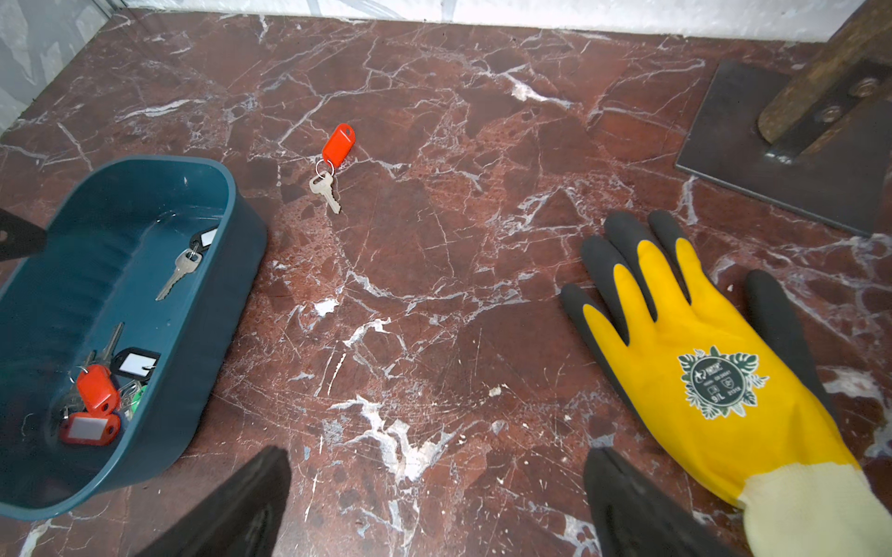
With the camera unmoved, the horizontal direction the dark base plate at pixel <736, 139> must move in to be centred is left.
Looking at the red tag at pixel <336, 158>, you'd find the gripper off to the right in this shot.
